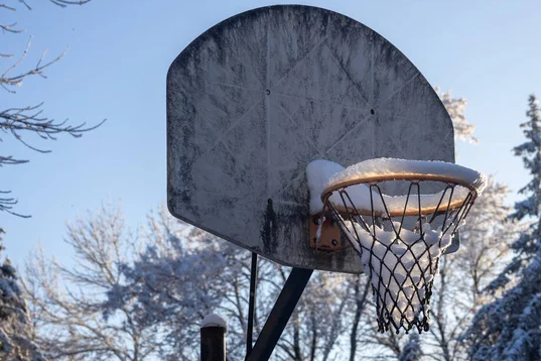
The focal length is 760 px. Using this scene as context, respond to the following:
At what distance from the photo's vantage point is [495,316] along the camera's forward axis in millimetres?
14095

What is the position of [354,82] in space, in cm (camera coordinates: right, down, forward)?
(56, -65, 502)

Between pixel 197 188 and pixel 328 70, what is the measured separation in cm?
132

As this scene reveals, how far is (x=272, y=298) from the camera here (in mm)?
16988

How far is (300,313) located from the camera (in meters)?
17.2

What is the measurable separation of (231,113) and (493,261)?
55.1 feet

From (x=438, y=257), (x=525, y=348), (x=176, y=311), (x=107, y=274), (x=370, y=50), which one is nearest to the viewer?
(x=438, y=257)

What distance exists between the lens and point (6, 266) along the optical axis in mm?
14961

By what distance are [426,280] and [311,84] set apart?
152 cm

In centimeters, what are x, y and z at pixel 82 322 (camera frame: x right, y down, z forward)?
(-487, 366, 1960)

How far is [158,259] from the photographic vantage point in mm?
16903

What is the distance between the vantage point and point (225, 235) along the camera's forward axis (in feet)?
13.9

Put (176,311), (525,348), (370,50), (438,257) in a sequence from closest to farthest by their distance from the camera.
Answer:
(438,257), (370,50), (525,348), (176,311)

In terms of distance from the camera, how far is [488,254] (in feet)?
65.4

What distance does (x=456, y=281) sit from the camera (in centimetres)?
1883

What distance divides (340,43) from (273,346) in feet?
6.64

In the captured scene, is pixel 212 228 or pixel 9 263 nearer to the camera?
pixel 212 228

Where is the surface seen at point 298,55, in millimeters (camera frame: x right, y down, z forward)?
(181, -800, 4853)

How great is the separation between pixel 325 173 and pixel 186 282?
474 inches

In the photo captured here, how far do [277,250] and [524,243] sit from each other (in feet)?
36.5

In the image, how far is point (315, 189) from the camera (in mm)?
4556

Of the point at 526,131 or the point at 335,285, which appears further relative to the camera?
the point at 335,285

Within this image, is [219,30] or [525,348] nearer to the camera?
[219,30]
